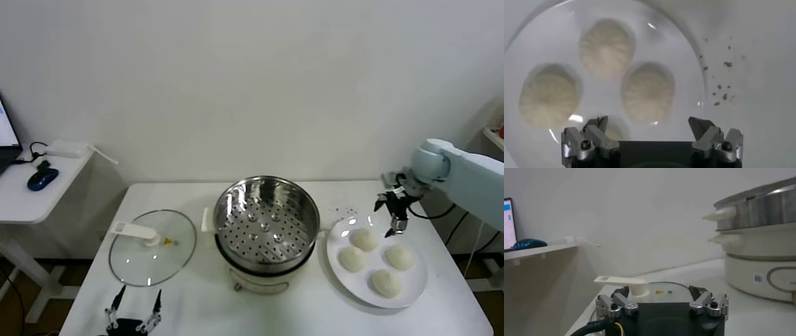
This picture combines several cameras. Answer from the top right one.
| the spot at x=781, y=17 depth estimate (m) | 0.375 |
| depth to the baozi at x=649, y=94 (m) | 0.346 |
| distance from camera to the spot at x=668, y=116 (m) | 0.353 |
